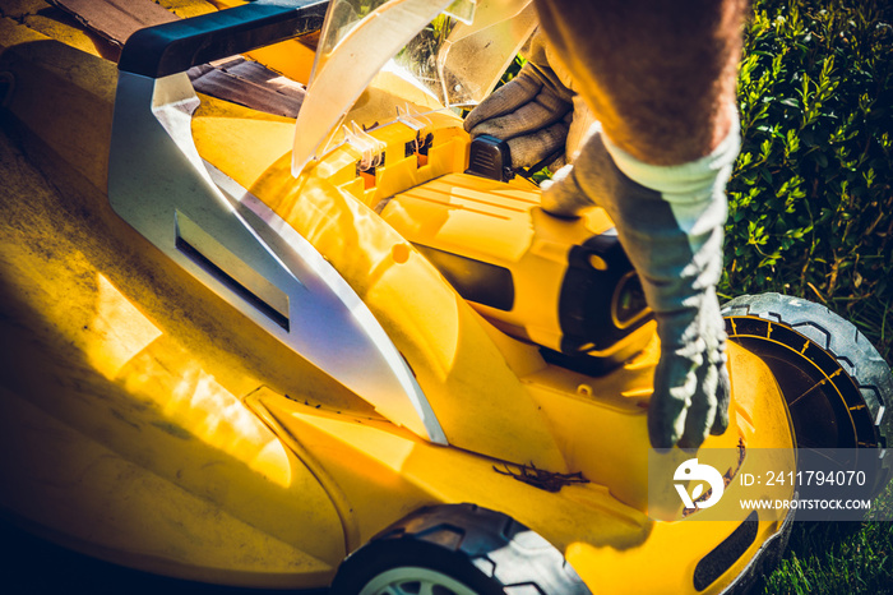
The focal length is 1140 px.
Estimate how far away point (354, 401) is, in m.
0.764
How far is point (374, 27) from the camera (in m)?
0.666
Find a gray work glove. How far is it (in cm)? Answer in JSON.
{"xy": [667, 271], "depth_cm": 63.5}
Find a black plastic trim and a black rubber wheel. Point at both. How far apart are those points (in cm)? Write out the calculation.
Black plastic trim: pixel (473, 277), depth ≈ 75.6 cm
Black rubber wheel: pixel (819, 370), depth ≈ 88.1 cm
Difference in the image plane ≈ 27.8 cm
Depth difference = 88.1 − 75.6 = 12.5 cm
Distance = √(difference in the image plane² + depth difference²) = √(27.8² + 12.5²) = 30.5 cm
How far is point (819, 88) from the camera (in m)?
1.098
